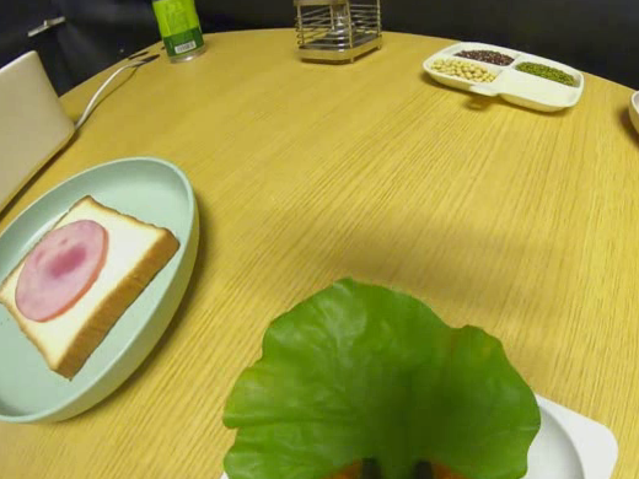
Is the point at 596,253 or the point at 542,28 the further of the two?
the point at 542,28

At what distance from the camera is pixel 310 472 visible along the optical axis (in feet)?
0.411

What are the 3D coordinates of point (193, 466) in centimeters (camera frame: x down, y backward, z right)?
(11.6, -15.6, -6.6)

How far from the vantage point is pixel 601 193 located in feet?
0.775

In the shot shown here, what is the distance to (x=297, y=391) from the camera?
0.146 m

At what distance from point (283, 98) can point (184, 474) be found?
37.0 centimetres

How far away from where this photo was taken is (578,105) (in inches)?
12.95

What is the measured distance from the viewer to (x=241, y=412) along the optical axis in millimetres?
141

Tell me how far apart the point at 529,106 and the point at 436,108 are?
86 millimetres

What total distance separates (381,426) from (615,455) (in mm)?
109

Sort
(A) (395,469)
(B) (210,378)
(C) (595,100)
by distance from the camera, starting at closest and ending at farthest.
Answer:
(A) (395,469)
(B) (210,378)
(C) (595,100)

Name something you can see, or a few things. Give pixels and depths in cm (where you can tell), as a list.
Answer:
- divided dish (503, 75): 34.1 cm
- pale green plate (25, 378)
- round wooden table (404, 187): 26.3 cm
- greens (379, 391): 14.2 cm
- bread slice (98, 294): 20.7 cm
- white tray (570, 471): 11.3 cm

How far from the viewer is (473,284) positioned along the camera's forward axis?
20.0 centimetres

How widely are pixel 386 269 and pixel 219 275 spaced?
9.8 centimetres

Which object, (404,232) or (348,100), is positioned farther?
(348,100)

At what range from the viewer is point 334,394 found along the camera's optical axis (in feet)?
0.472

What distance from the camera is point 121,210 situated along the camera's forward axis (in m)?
0.277

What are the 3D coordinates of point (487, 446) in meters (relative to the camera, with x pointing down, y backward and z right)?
(0.086, -0.120, 0.060)
